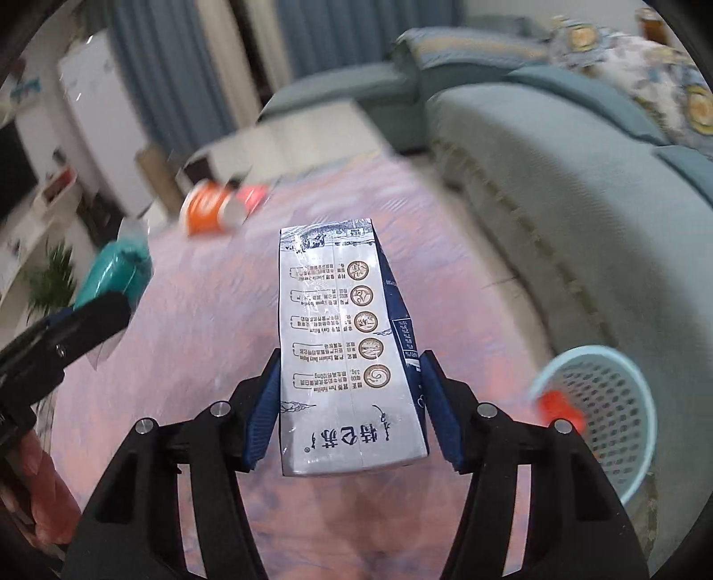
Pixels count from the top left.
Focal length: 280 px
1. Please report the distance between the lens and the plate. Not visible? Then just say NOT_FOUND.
NOT_FOUND
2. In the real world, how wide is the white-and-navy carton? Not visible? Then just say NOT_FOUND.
56 mm.
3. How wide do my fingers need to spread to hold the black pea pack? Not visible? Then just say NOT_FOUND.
NOT_FOUND
